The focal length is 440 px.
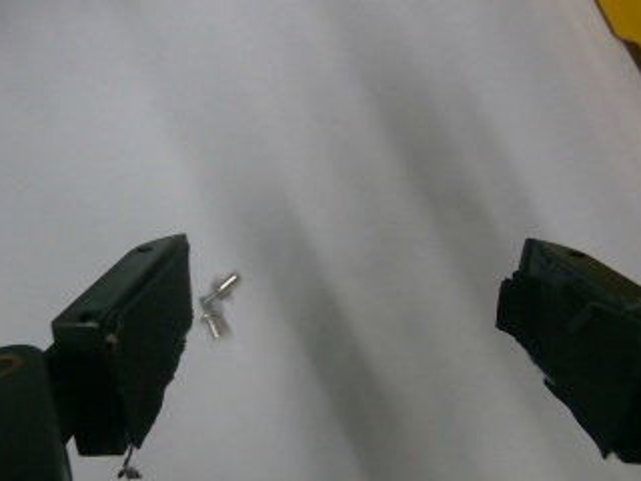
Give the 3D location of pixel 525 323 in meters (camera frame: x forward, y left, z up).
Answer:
(0.092, -0.043, -0.017)

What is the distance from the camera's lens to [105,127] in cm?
18.6

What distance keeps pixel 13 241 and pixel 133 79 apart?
8.6 cm

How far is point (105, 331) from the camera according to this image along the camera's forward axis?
0.06 m

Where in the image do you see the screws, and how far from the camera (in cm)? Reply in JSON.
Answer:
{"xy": [215, 327], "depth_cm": 18.3}

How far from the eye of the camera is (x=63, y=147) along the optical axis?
0.18 meters

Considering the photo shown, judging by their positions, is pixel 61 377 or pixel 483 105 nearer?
pixel 61 377

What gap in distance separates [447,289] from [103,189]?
0.513ft

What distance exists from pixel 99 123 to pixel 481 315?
188 mm

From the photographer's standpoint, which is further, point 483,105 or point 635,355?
point 483,105

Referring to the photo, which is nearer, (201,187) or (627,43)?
(201,187)

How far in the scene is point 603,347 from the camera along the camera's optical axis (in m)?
0.07

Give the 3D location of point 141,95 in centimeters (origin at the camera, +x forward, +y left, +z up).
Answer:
(18.9, 7.9, 6.4)

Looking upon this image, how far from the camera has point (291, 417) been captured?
7.23 inches

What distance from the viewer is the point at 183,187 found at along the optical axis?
187 mm

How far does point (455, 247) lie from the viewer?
0.648ft

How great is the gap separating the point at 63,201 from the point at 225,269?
7.5 centimetres

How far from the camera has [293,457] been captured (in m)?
0.18
